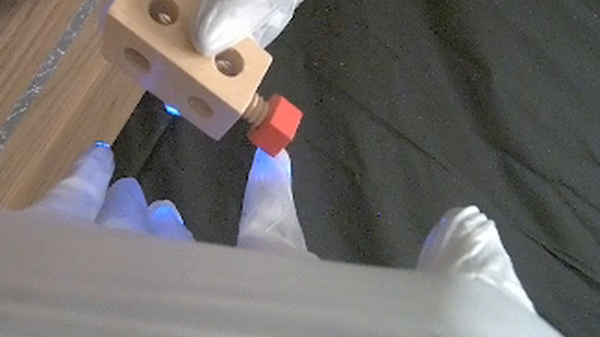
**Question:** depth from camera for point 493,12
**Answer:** 77.0 centimeters or so.

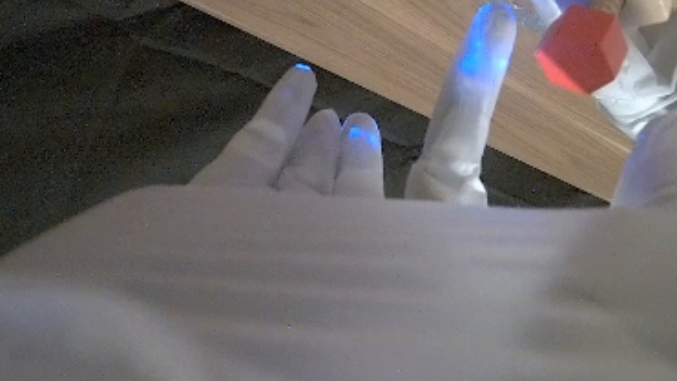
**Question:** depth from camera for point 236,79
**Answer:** 51.3 centimeters or so.

